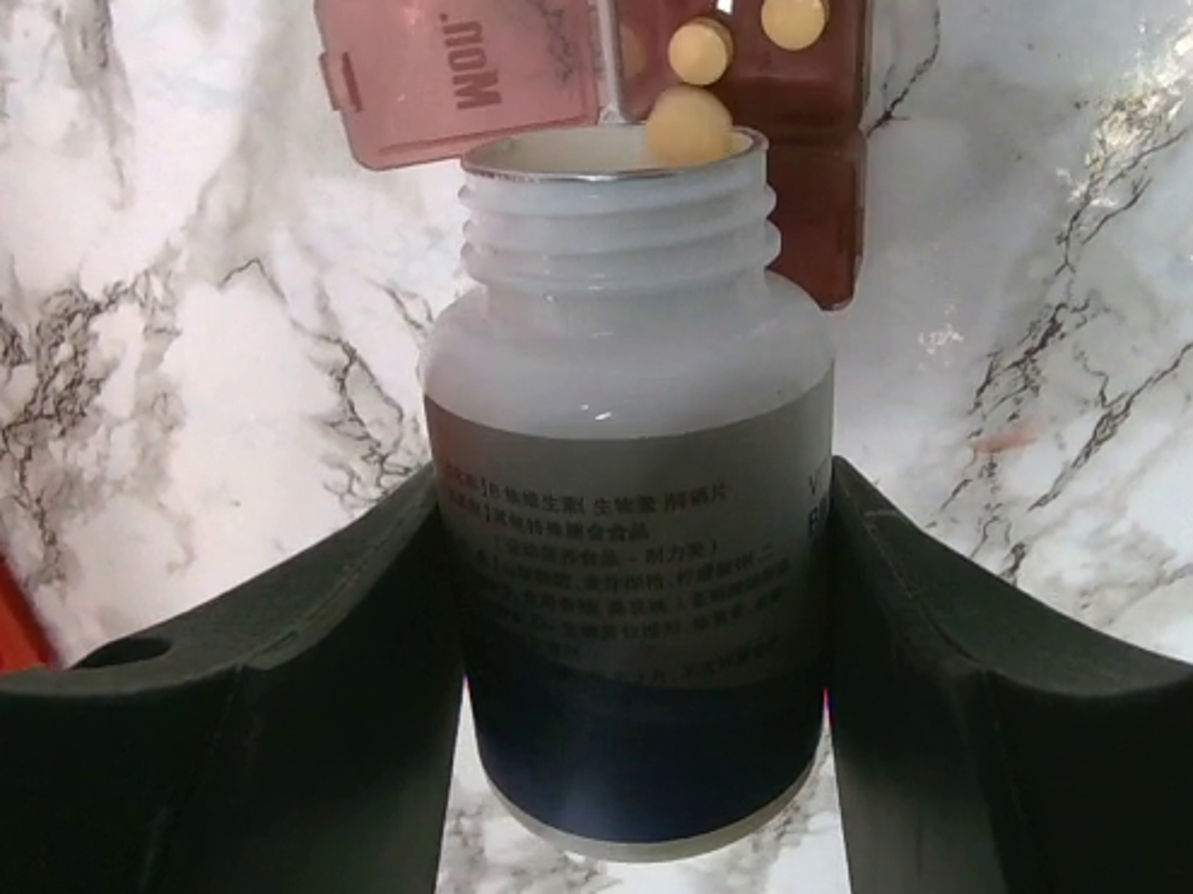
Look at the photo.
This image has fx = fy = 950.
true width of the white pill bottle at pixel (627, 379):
5 cm
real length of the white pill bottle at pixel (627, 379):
9 cm
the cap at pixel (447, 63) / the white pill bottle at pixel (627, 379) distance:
7 cm
